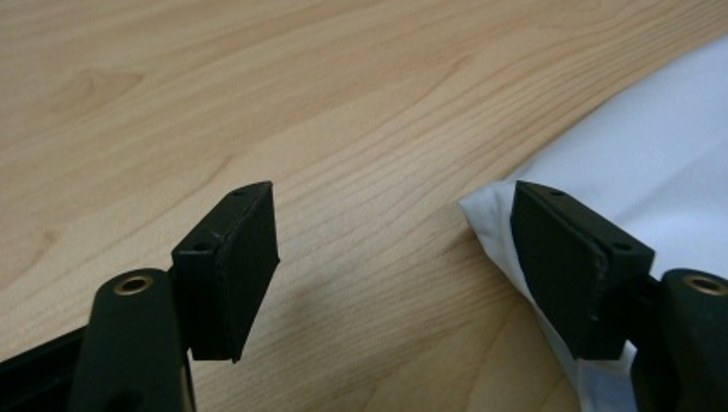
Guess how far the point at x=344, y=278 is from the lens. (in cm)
11.9 cm
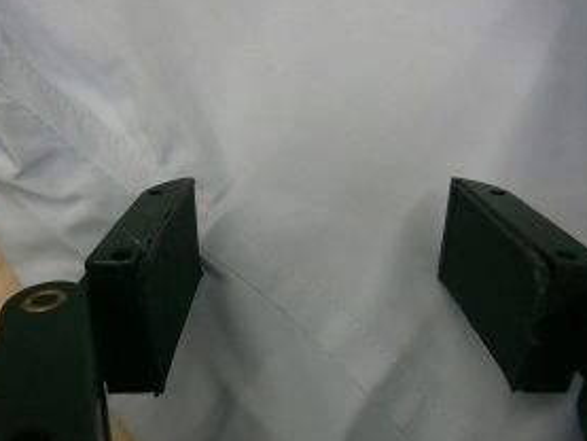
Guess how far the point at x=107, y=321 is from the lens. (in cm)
7.2 cm
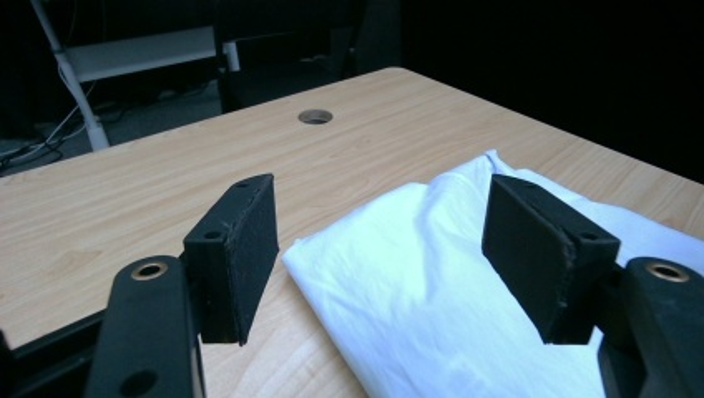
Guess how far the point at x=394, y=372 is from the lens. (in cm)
20.1 cm
